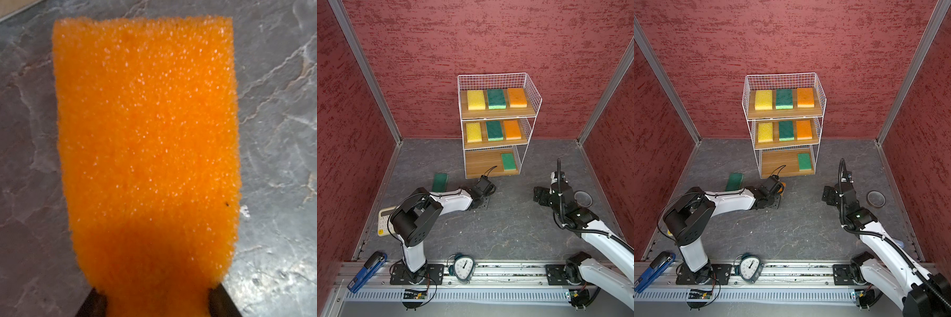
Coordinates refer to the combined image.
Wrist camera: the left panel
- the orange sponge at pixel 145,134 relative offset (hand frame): 0.4 cm to the left / 5.8 cm up / 1.7 cm forward
